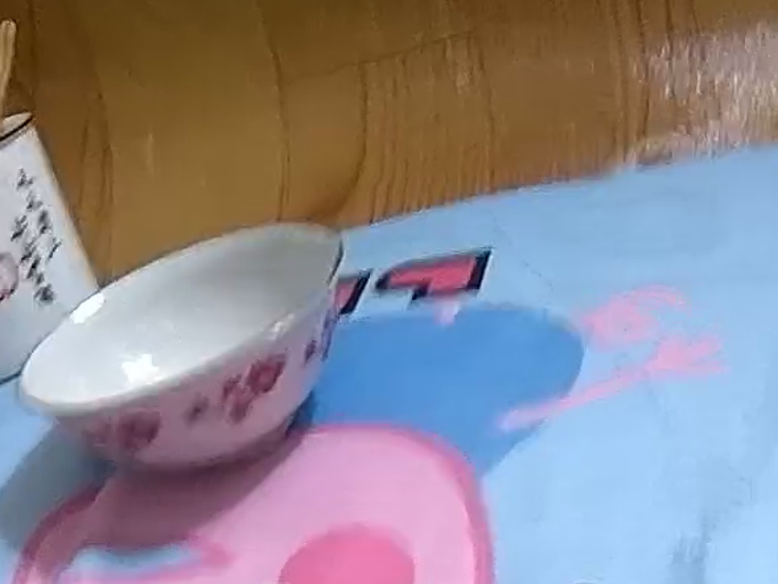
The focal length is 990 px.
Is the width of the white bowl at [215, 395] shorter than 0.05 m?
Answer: no
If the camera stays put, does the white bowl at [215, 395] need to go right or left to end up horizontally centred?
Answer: right
